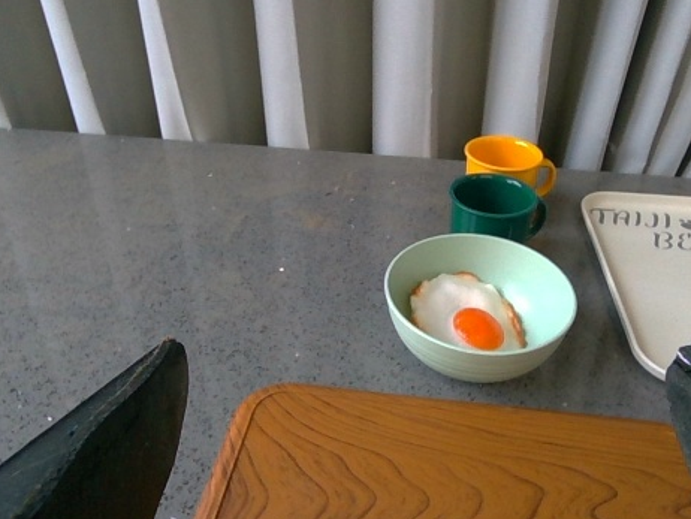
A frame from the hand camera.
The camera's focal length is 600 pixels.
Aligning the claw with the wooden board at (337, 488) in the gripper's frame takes 26 millimeters to the left and 213 millimeters down.
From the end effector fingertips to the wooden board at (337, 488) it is 254 millimeters.
